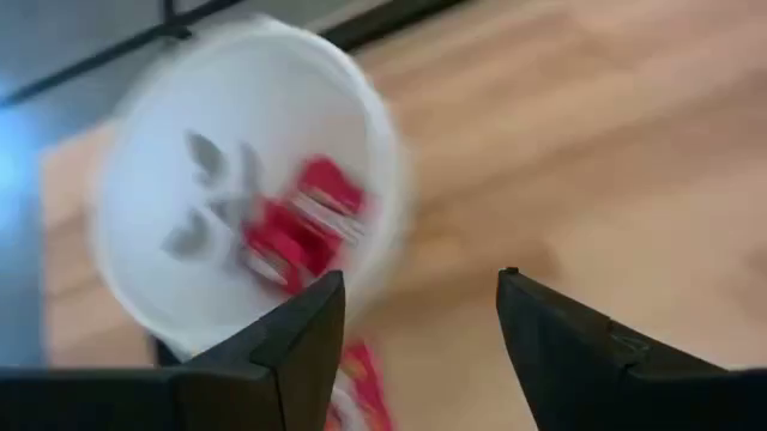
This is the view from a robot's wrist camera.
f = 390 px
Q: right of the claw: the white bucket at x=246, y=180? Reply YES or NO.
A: NO
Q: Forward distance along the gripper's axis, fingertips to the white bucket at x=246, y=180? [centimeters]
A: 15.0
